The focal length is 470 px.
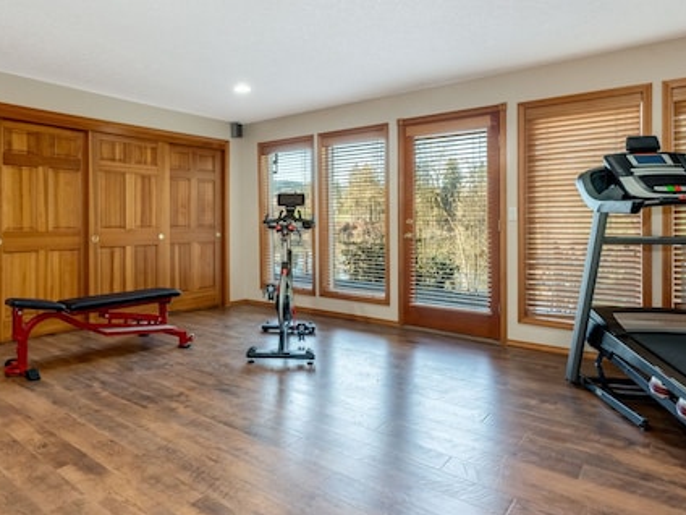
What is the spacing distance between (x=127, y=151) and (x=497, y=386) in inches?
176

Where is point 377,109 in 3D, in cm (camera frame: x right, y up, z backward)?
(36, 167, -534)

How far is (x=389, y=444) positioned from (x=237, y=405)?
0.99 metres

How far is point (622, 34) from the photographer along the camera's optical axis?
12.4 ft

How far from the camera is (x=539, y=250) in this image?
4571 mm

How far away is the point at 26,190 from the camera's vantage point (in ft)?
14.0

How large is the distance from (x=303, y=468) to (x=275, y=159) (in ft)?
15.2

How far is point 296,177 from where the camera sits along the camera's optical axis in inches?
238

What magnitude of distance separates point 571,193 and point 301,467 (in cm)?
340

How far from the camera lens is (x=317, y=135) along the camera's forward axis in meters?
5.80

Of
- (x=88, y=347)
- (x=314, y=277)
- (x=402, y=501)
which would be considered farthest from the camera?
(x=314, y=277)

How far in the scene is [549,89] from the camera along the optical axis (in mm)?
4433

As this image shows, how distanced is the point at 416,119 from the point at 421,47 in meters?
1.26

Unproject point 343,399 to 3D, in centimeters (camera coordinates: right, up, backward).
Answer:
(-2, -92, -317)

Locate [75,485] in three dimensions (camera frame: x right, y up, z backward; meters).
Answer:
(-1.20, -1.01, -2.01)

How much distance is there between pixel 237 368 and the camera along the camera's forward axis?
3.74 m

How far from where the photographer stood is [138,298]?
421 centimetres

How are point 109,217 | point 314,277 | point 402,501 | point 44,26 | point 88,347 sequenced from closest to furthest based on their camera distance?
point 402,501 < point 44,26 < point 88,347 < point 109,217 < point 314,277

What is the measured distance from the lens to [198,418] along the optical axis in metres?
2.76

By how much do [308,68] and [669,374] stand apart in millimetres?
3394

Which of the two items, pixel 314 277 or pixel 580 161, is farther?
pixel 314 277

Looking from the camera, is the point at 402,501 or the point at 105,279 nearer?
the point at 402,501
